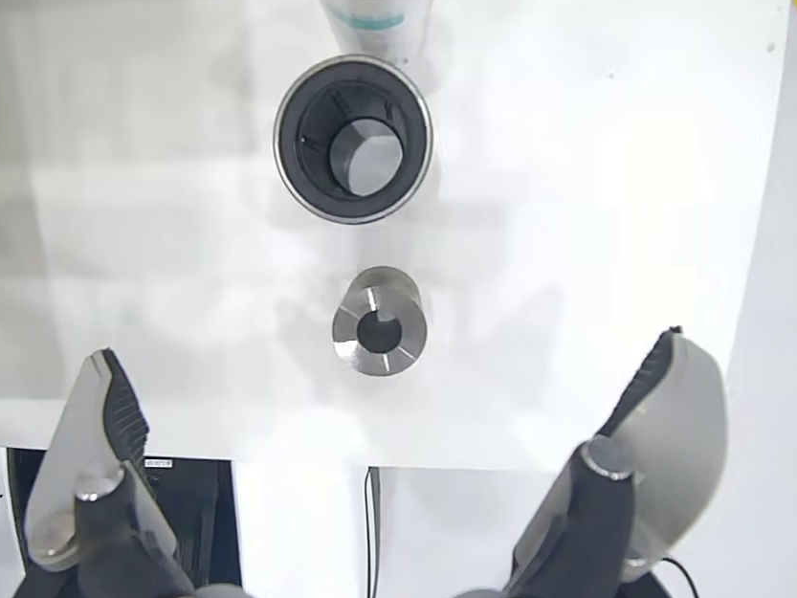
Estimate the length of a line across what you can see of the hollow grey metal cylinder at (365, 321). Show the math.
True size: about 3.7 cm
Endpoints: (333, 321), (425, 321)
Size in pixels = 425 - 333 = 92 px
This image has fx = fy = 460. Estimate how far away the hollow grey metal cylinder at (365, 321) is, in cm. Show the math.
Distance = focal length * true size / size in pixels = 460 * 3.7 / 92 = 18.5 cm
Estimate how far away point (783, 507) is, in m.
0.834
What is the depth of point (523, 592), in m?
0.066
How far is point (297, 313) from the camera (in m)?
0.235
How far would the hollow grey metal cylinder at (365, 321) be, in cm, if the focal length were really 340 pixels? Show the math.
Distance = focal length * true size / size in pixels = 340 * 3.7 / 92 = 13.7 cm
